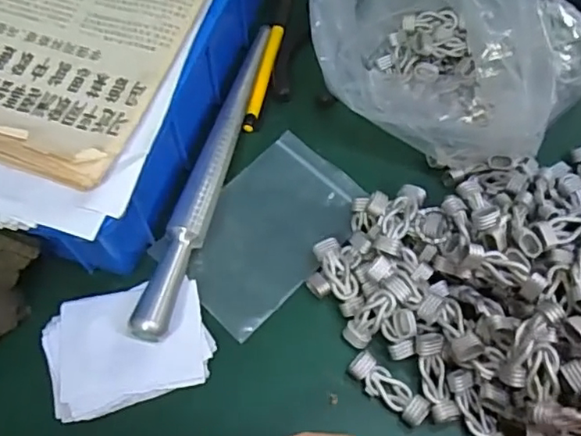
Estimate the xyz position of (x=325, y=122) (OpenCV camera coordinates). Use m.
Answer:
(0.023, -0.065, 0.383)

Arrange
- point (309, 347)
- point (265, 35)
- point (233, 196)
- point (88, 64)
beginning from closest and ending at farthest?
point (88, 64), point (309, 347), point (233, 196), point (265, 35)

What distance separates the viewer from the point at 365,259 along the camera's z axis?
0.328m

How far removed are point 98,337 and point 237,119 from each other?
159 millimetres

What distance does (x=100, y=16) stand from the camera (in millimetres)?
301

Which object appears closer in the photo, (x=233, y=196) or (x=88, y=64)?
(x=88, y=64)

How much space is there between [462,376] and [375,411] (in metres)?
0.050

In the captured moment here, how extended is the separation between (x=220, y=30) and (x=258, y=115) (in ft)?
0.198

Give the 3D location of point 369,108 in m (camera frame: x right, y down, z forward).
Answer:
(0.049, -0.068, 0.351)

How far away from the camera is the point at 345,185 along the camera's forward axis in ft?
1.185

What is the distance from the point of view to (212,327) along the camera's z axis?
0.323 meters

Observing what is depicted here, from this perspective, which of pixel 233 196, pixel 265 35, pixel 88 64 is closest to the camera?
pixel 88 64

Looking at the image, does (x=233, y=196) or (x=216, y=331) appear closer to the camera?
(x=216, y=331)

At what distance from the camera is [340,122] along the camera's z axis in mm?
382

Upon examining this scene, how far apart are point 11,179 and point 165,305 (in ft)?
0.323

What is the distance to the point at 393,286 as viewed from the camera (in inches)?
11.89

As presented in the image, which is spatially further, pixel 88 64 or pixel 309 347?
pixel 309 347

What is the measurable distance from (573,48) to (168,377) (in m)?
0.343

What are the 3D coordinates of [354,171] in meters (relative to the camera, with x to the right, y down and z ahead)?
(0.041, -0.030, 0.367)

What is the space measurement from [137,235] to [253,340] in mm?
88

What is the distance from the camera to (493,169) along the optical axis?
1.150 ft

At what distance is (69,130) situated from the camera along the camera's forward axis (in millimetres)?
261

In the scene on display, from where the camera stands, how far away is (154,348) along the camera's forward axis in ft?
1.008
